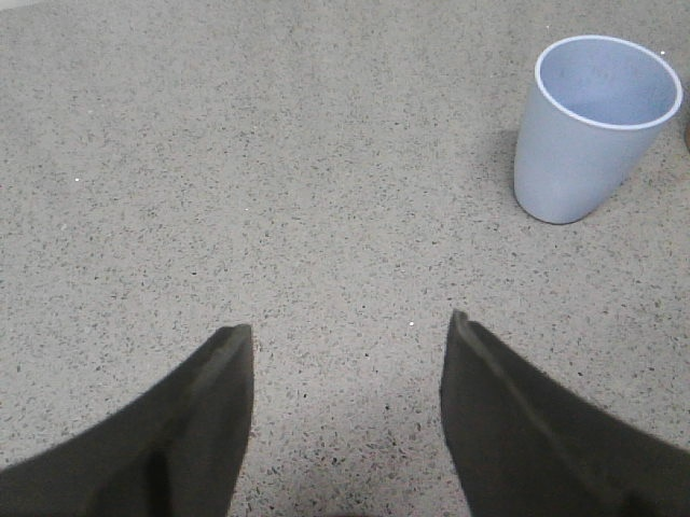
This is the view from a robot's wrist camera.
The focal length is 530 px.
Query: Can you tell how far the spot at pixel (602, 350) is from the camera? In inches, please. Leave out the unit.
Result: 12.5
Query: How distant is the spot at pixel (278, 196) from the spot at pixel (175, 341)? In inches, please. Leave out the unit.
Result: 5.0
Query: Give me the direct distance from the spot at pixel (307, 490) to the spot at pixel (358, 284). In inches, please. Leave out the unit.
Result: 4.9
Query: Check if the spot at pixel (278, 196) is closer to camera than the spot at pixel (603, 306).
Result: nope
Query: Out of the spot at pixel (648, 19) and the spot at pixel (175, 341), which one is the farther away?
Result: spot at pixel (648, 19)
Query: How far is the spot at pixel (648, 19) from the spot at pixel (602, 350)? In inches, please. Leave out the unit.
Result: 13.8
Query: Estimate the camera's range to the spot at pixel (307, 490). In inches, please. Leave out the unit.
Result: 11.0
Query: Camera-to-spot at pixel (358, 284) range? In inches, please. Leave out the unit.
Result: 13.7
